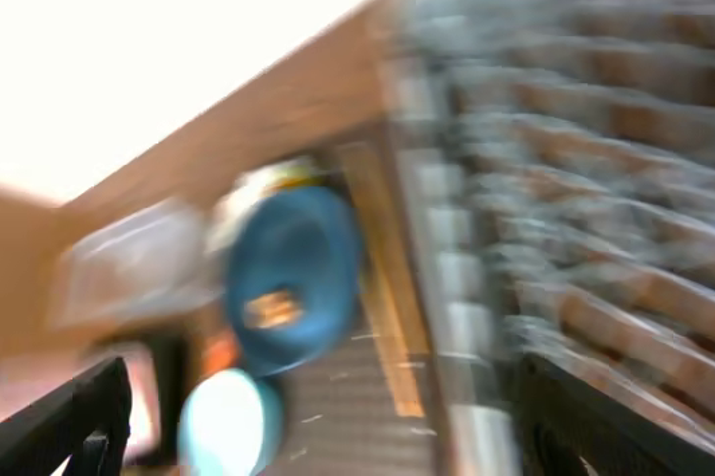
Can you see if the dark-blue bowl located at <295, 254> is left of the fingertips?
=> Yes.
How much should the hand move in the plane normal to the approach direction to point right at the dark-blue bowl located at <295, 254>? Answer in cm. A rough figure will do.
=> Move the gripper 4 centimetres to the left and 17 centimetres down.
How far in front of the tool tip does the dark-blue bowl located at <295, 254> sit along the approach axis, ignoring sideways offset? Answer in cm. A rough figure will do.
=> Around 39 centimetres to go.
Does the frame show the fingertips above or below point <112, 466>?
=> In the frame, the fingertips are above point <112, 466>.
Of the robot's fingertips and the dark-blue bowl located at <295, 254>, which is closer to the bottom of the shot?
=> The robot's fingertips are closer to the bottom edge than the dark-blue bowl located at <295, 254>.
